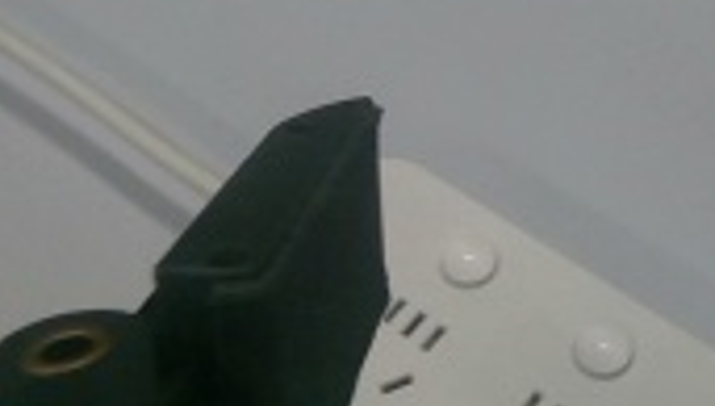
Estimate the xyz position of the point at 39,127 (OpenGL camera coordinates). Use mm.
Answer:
(-100, 25, -316)

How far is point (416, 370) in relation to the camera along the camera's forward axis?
22.3cm

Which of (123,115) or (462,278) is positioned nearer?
(462,278)

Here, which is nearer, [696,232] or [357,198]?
[357,198]

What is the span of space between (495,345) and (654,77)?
0.13 m

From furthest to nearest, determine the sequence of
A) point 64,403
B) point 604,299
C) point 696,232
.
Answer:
point 696,232 > point 604,299 > point 64,403

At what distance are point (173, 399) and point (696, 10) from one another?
0.965 ft

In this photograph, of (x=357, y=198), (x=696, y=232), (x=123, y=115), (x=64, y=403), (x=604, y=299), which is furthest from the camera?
(x=123, y=115)

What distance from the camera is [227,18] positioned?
13.27 inches

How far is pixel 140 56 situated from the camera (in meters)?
0.33

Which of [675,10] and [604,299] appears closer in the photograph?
[604,299]

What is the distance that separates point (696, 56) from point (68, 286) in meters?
0.21

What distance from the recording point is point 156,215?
292 millimetres

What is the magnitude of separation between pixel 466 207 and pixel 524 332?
39 millimetres

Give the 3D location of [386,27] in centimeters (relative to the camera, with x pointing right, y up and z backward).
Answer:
(1.1, 6.3, -32.8)

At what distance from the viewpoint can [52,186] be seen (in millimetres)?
302

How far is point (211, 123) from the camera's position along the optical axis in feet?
1.01

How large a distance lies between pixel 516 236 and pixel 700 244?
67 millimetres

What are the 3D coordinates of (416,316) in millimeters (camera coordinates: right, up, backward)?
(15, -28, -230)

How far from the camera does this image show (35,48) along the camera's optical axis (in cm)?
33.7

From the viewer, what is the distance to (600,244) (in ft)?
0.88

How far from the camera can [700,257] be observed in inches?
10.37

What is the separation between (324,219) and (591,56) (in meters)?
0.25
